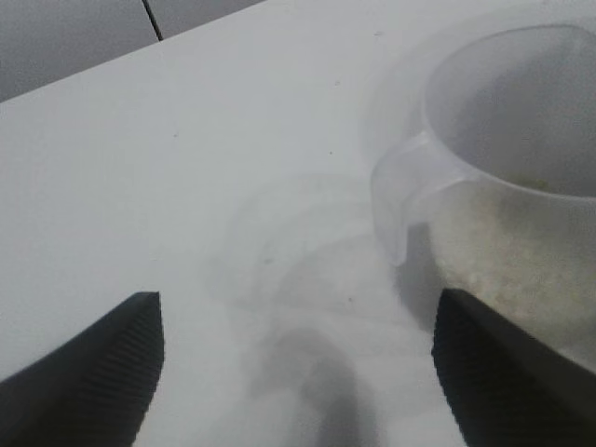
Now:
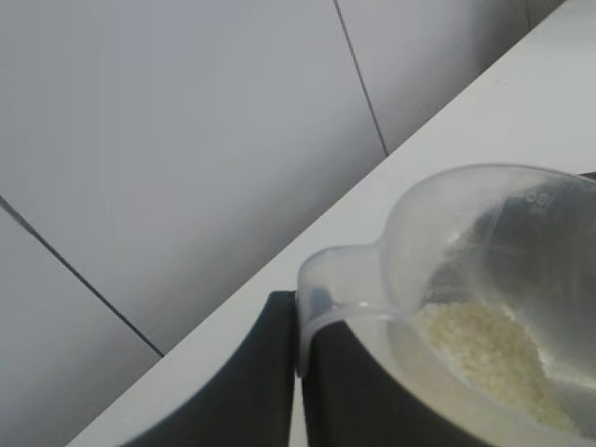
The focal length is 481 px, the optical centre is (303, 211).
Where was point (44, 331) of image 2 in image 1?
out of view
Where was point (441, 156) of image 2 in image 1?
out of view
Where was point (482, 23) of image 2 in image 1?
out of view
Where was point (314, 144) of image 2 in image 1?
out of view
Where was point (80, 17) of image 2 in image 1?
out of view
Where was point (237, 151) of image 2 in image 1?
out of view
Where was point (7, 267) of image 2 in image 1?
out of view
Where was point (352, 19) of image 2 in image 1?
out of view
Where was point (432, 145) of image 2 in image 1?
out of view
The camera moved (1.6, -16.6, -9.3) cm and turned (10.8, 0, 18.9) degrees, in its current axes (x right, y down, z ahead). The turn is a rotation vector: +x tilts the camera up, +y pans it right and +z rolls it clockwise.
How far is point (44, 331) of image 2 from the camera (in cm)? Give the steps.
Same point in image 1: out of view, so can't triangulate
Depth ≈ 46.9 cm
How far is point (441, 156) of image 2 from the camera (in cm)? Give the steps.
Same point in image 1: out of view, so can't triangulate
Depth ≈ 51.8 cm
